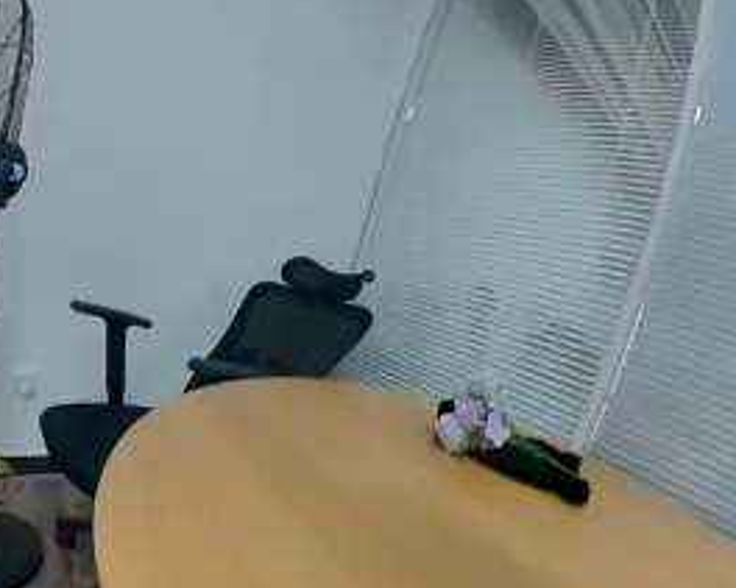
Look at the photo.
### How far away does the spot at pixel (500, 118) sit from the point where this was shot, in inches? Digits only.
55.8

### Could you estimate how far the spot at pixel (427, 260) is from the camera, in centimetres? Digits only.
150.1

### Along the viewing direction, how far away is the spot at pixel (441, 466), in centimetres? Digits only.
56.0

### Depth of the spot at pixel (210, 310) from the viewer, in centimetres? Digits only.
162.5

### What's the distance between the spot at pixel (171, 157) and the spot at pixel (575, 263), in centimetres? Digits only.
137.0

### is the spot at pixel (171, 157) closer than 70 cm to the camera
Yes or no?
no

